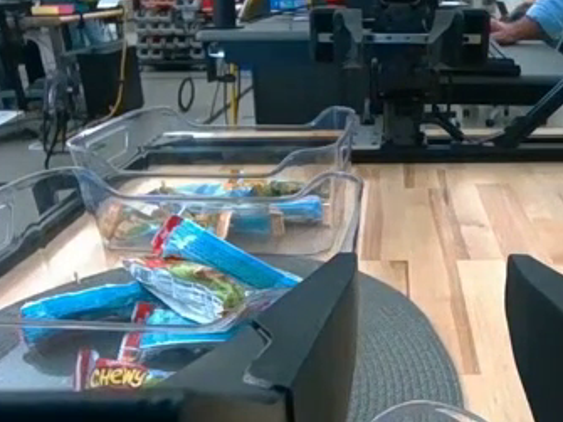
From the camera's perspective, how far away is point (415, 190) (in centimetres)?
52.5

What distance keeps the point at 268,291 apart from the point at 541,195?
30.4 cm

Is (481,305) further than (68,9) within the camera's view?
No

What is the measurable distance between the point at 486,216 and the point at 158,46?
13.221ft

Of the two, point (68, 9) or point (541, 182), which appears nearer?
point (541, 182)

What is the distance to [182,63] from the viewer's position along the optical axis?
4196 millimetres

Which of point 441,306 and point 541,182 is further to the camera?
point 541,182

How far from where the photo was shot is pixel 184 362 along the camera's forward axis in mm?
332

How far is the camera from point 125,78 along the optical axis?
12.039 ft

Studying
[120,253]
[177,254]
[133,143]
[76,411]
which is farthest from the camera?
[133,143]

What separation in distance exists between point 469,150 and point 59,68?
347.2 centimetres

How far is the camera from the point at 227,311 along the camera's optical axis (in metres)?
0.335

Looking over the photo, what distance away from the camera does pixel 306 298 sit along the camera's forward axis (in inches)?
3.32

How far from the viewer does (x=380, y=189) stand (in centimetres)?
53.7

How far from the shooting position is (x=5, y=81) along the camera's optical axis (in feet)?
12.421

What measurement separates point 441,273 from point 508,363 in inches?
3.91

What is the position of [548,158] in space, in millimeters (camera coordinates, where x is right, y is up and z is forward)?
(319, 61, 605)

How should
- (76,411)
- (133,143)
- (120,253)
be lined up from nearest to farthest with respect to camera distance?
1. (76,411)
2. (120,253)
3. (133,143)

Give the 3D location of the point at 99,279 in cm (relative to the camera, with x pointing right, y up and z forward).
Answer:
(-13.2, -5.1, 44.1)

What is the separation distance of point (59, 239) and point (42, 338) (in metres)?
0.155

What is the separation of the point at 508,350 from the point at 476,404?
49mm

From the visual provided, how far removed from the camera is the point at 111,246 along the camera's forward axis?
1.638ft

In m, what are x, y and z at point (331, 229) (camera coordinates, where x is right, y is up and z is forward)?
(0.044, -0.016, 0.465)
